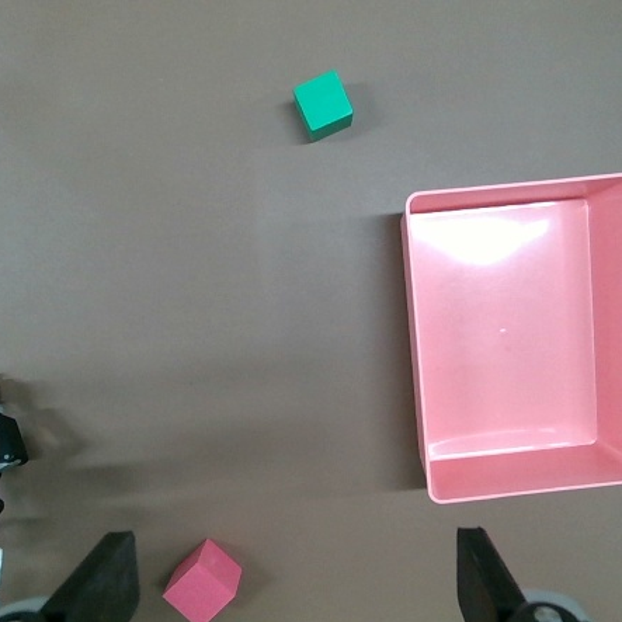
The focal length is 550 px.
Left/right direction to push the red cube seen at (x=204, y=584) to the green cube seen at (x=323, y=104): right.
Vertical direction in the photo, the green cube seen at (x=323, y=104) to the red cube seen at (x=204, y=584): down.
